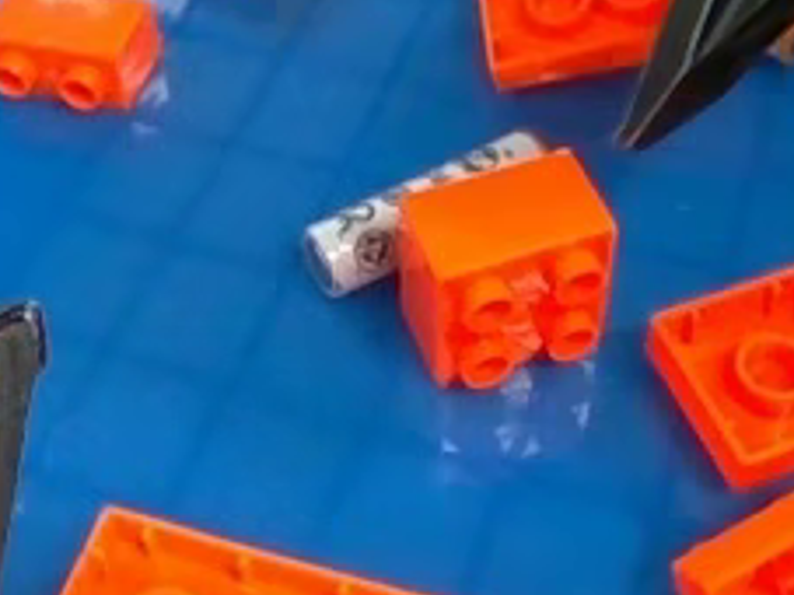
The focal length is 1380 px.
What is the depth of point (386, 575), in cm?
20.0
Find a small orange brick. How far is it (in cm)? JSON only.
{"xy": [505, 267], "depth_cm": 20.5}
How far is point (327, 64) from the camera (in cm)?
27.3
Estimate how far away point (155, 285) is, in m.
0.238
